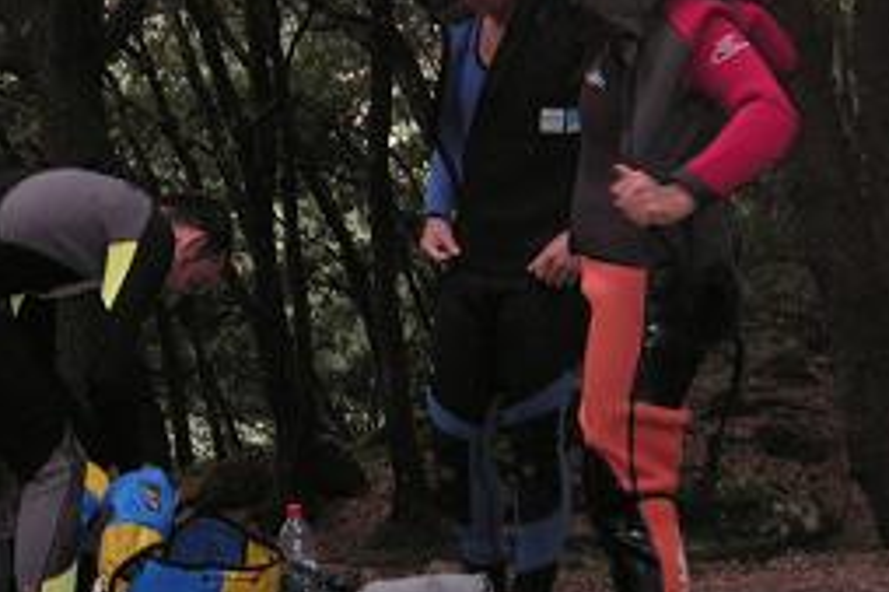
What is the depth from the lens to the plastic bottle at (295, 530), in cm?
608.2
